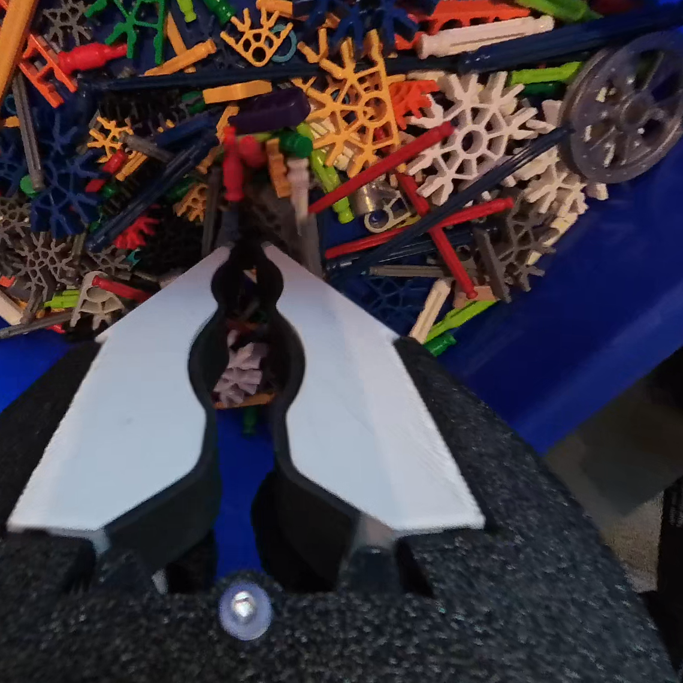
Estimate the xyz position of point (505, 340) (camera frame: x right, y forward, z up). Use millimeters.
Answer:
(52, 176, 2)

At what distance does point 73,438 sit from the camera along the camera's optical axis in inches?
2.77

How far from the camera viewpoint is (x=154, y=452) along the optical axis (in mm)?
71

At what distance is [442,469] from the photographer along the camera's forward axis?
0.250 feet

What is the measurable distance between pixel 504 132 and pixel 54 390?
13.2cm

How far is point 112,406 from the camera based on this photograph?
3.00 inches

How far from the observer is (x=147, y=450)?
0.232ft

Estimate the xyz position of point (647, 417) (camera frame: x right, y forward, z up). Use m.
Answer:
(0.124, 0.233, -0.030)

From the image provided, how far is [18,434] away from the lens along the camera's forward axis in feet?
0.228

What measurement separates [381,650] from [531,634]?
0.018 metres

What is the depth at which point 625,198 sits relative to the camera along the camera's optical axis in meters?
0.160

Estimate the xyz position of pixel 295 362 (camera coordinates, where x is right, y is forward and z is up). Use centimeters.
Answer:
(-1.0, 9.7, -0.4)

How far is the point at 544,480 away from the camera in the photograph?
0.077 m

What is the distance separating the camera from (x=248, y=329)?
0.169m
